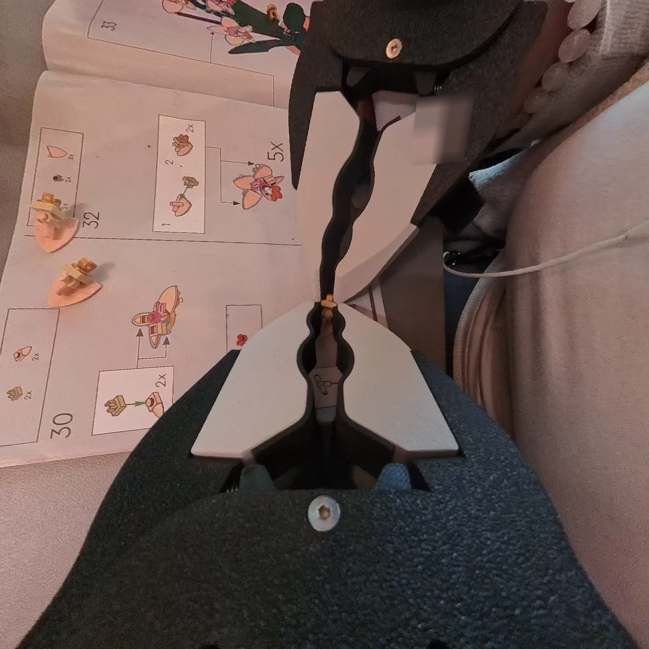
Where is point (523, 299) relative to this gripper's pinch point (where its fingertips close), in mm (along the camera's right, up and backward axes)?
(106, 4, -2)

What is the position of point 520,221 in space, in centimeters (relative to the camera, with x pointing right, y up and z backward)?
(11.8, 6.2, -16.4)

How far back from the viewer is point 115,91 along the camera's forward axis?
0.510ft

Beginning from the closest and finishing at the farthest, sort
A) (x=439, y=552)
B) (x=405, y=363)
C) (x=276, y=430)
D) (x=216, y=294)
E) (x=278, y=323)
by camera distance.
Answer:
1. (x=439, y=552)
2. (x=276, y=430)
3. (x=405, y=363)
4. (x=278, y=323)
5. (x=216, y=294)

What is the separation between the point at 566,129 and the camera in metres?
0.17

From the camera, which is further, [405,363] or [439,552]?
[405,363]

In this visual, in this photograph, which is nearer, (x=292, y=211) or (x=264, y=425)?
(x=264, y=425)

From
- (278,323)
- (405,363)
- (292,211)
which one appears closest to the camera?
(405,363)

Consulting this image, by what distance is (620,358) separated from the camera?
0.10 metres

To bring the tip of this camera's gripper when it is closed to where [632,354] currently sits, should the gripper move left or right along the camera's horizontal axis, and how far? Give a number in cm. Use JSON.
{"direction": "right", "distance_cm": 11.6}

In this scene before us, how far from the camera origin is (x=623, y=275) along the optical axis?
110 millimetres

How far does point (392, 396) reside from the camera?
0.08 m

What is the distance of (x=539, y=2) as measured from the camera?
85mm

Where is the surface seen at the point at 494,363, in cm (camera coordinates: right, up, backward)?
(11.0, -2.5, -17.6)

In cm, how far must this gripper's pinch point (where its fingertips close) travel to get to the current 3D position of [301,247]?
4.1

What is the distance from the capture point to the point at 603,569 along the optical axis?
9.8 centimetres

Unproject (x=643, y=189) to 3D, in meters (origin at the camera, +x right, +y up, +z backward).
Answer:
(0.132, 0.056, -0.112)

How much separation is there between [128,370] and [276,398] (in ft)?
0.28

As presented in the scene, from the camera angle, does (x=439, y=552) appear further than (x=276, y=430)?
No

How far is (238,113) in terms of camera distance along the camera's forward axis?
0.564ft

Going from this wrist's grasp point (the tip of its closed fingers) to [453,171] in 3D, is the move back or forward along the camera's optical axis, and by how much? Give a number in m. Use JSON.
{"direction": "back", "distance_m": 0.041}

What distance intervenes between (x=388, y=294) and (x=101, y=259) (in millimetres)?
149

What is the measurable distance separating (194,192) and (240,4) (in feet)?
0.55

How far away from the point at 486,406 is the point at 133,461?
18.9 cm

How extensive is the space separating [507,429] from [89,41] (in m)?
0.33

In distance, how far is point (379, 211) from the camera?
0.386ft

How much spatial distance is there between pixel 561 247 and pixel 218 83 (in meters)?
0.22
